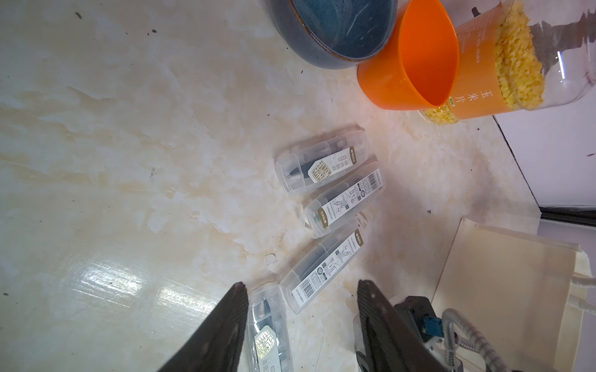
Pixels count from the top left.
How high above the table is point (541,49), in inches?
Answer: 5.5 inches
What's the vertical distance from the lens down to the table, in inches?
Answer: 8.6 inches
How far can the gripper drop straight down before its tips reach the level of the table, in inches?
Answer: 5.4 inches
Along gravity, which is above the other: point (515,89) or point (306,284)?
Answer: Point (515,89)
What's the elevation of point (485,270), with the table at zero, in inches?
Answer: 2.2 inches
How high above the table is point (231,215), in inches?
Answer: 0.0 inches
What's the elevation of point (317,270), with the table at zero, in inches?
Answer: 0.7 inches
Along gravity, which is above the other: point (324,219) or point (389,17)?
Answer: Point (389,17)
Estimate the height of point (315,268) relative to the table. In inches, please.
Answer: 0.7 inches
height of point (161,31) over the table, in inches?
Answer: 0.0 inches
